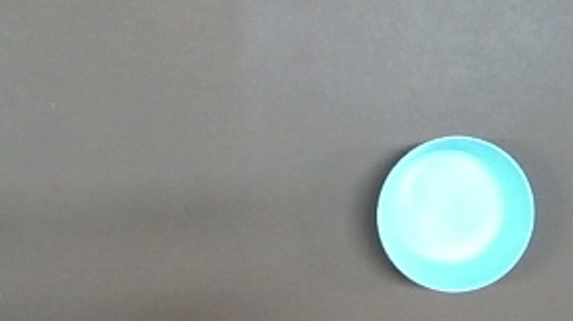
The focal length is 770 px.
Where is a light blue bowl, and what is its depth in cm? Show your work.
Position in the image: (457, 199)
Edges: (377, 214), (534, 214)
Size in pixels = 534 - 377 = 157 px
Actual size ≈ 12.3 cm
Depth = focal length * actual size / size in pixels = 770 * 12.3 / 157 = 60.3 cm
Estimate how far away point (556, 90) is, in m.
0.616
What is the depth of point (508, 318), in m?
0.642
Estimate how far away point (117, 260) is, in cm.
64.0
